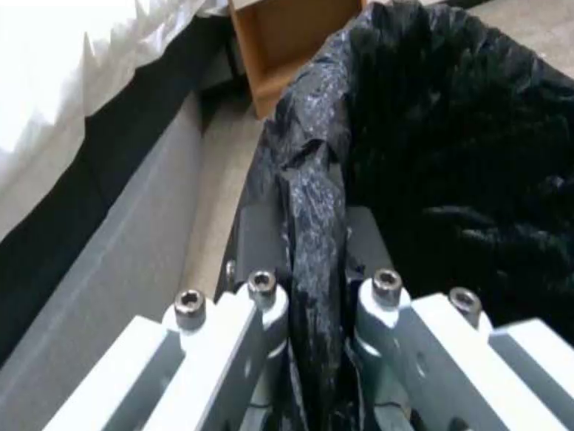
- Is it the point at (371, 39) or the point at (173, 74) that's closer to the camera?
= point at (371, 39)
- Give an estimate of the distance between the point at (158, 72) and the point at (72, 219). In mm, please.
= 379
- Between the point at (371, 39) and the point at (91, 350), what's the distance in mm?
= 479
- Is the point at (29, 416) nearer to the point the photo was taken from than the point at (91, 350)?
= Yes.
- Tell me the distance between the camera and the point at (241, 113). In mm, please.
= 1330
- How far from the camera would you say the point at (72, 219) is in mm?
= 498
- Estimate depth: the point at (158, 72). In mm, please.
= 786
